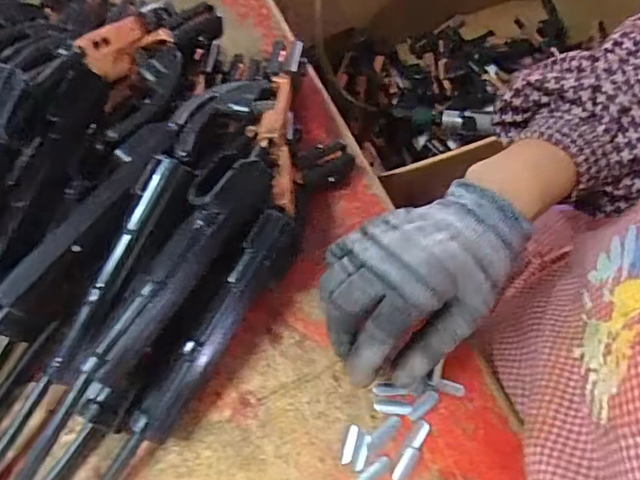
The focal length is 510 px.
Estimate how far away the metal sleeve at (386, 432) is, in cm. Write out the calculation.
Endpoints: (373, 445), (400, 418)
Real span ≈ 2.3 cm
Span in pixels = √((400 - 373)² + (445 - 418)²) = 38 px
Distance from the camera = focal length · real span / span in pixels = 510 · 2.3 / 38 = 30.9 cm
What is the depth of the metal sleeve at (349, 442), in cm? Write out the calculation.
Endpoints: (355, 424), (344, 464)
Real span ≈ 2.5 cm
Span in pixels = √((355 - 344)² + (464 - 424)²) = 41 px
Distance from the camera = focal length · real span / span in pixels = 510 · 2.5 / 41 = 31.1 cm
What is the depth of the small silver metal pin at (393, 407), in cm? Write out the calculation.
Endpoints: (373, 405), (412, 409)
Real span ≈ 2.5 cm
Span in pixels = √((412 - 373)² + (409 - 405)²) = 39 px
Distance from the camera = focal length · real span / span in pixels = 510 · 2.5 / 39 = 32.7 cm
